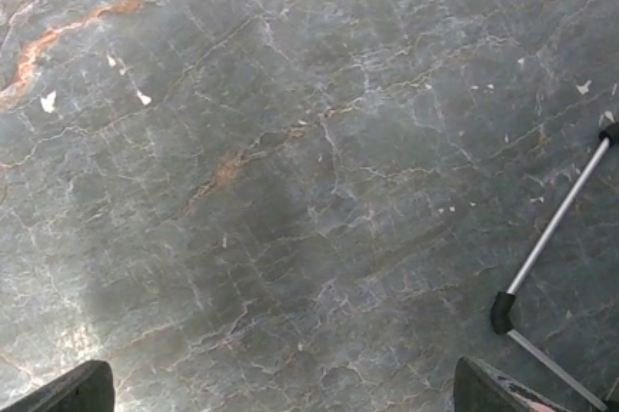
Need the left-right offset of the thin metal rod located at (605, 143) wrt the fingertips.
Answer: Right 20.3cm.
After going 52cm forward, am I still short of the thin metal rod located at (605, 143)?
Answer: No.
